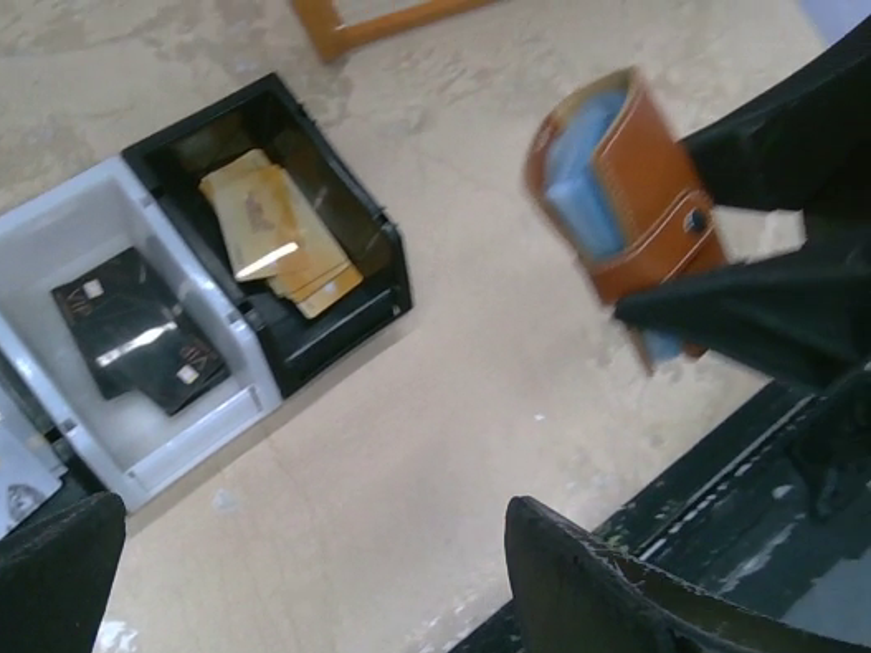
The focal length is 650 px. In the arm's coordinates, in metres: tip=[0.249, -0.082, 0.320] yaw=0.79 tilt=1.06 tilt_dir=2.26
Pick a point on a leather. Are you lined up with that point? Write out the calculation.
Leather: pixel (645, 172)
Where the gripper would land if lowered vertically: (249, 535)
Gap right in the picture ≈ 0.121 m
Gap up in the picture ≈ 0.120 m
Picture right, in the arm's axes = (cos(yaw), sin(yaw)) = (cos(0.79), sin(0.79)) = (0.704, 0.710)
Picture up, in the arm's axes = (-sin(yaw), cos(yaw)) = (-0.710, 0.704)
Move = gap right * picture right + gap up * picture up = 0.121 * (0.704, 0.710) + 0.120 * (-0.710, 0.704) = (0.000, 0.170) m
New position = tip + move = (0.249, -0.082) + (0.000, 0.170) = (0.249, 0.088) m
Distance to move = sqrt(0.000^2 + 0.170^2) = 0.170 m
Lined up (within 0.02 m)? 0.170 >= 0.02, so no
